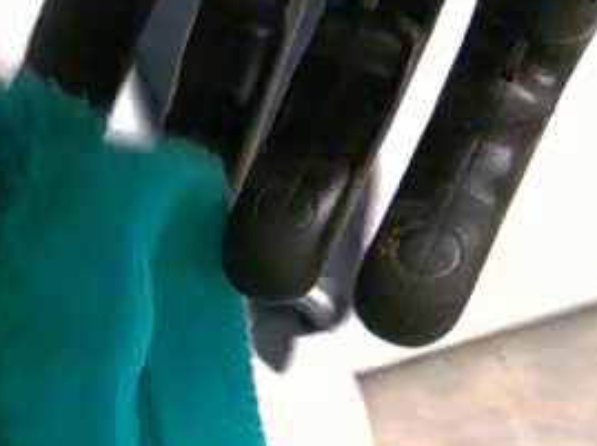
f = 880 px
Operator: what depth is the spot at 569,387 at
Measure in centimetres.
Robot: 81.7
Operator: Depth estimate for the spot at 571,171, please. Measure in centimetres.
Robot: 78.5
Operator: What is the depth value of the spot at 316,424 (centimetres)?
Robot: 61.8
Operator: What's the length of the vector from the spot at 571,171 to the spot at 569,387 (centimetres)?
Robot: 19.1
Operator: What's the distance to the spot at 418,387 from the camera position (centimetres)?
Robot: 87.6
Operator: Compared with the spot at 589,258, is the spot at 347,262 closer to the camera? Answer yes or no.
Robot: Yes.
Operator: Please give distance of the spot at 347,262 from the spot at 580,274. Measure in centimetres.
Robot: 38.7
